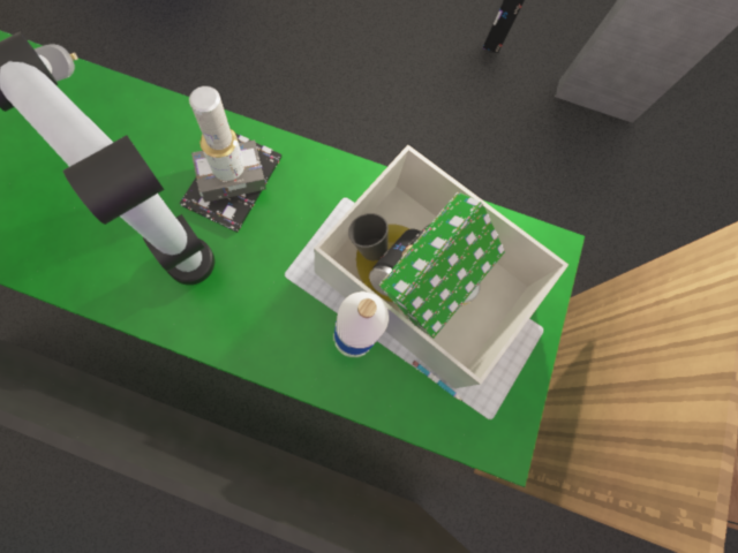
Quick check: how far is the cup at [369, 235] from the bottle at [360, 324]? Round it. The direct distance between the cup at [369, 235] and the bottle at [360, 324] works out to 1 foot.
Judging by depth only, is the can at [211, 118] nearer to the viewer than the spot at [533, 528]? yes
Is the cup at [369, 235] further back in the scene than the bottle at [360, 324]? yes
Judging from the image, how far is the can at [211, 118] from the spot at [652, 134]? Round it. The estimated distance from the spot at [652, 134] to the can at [211, 118] is 7 feet.
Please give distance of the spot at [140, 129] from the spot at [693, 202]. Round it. The straight-line distance between the spot at [140, 129] and the spot at [693, 202] is 8 feet.
